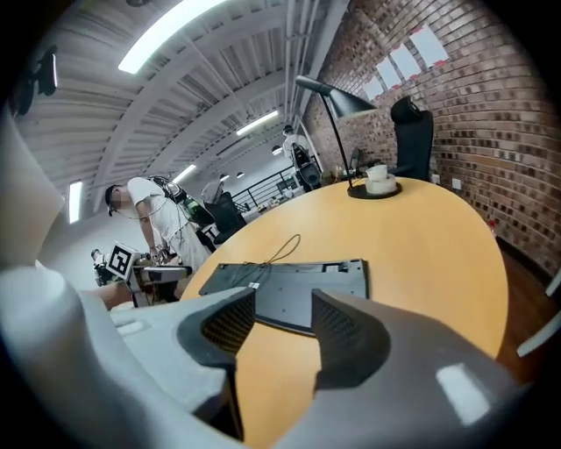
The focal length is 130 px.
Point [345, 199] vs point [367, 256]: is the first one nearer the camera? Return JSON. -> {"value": false}
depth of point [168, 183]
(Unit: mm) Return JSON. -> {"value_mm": 1041}
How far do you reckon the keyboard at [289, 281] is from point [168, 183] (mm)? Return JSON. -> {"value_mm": 1479}
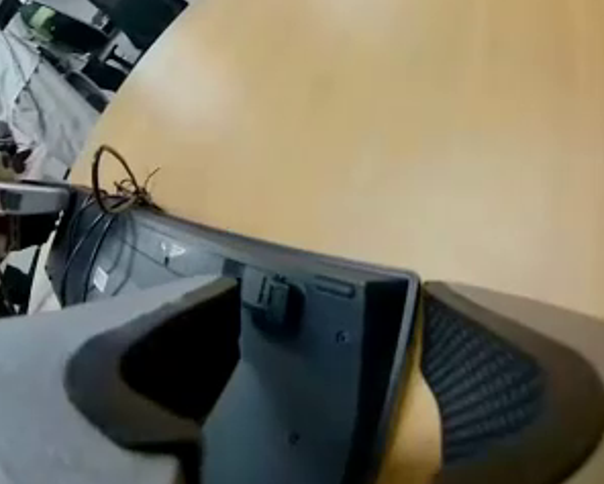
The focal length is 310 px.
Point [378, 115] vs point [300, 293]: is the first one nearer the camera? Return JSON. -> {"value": false}
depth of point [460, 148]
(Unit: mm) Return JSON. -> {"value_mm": 122}
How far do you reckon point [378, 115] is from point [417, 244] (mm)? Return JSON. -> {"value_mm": 75}
